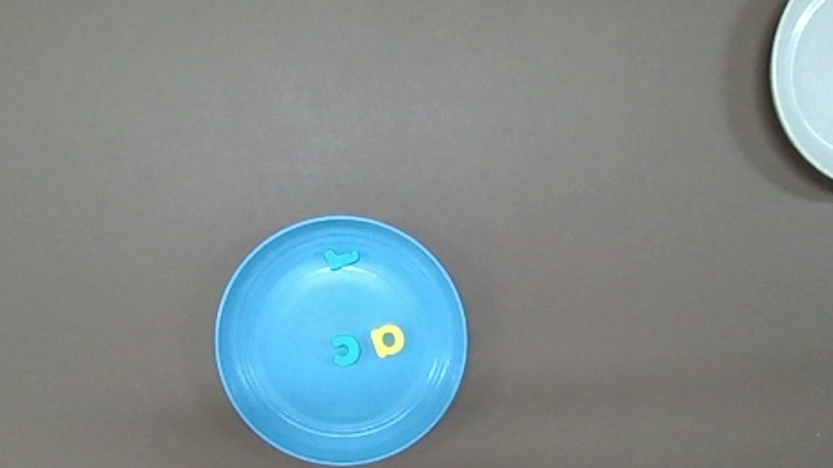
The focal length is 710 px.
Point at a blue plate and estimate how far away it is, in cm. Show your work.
Pixel: (338, 322)
Endpoints: (253, 252), (429, 428)
Span in the image = sqrt((429 - 253)^2 + (428 - 252)^2) = 249 px
True span ≈ 19.5 cm
Depth = focal length * true span / span in the image = 710 * 19.5 / 249 = 55.6 cm
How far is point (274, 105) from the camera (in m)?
0.554
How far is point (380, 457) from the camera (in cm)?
56.6
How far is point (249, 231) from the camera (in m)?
0.567
